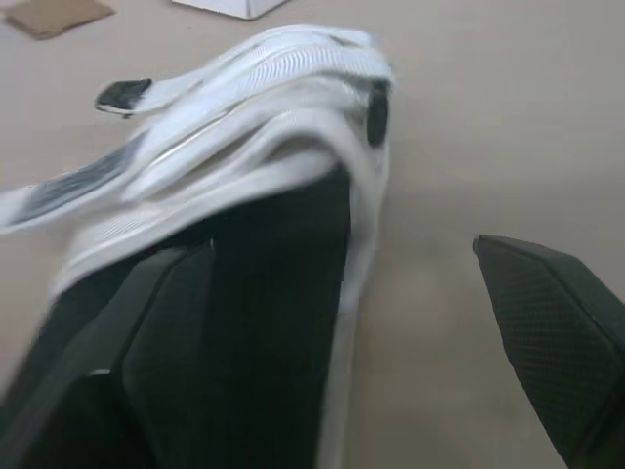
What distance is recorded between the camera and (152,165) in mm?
111

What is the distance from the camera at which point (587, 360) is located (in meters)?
0.062

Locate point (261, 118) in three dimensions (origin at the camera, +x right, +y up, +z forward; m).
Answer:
(-0.014, 0.031, 0.101)

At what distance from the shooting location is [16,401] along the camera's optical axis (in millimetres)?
70

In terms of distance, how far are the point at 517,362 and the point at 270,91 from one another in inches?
3.52

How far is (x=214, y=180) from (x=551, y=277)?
80 millimetres

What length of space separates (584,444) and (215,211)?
91mm

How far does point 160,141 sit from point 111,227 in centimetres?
2.9

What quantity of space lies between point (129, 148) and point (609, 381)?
0.442ft

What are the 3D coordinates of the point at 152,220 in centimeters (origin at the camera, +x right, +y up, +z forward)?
(-4.4, 0.4, 10.5)

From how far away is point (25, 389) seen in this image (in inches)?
3.28

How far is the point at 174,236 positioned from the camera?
0.339 feet

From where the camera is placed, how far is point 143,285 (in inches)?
2.74

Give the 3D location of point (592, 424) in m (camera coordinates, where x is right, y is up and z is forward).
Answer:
(0.045, -0.030, 0.061)

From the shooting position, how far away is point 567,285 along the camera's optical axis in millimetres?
67

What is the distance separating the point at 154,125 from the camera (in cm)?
12.2

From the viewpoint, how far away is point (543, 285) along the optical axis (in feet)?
0.238

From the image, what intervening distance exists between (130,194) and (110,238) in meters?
0.014
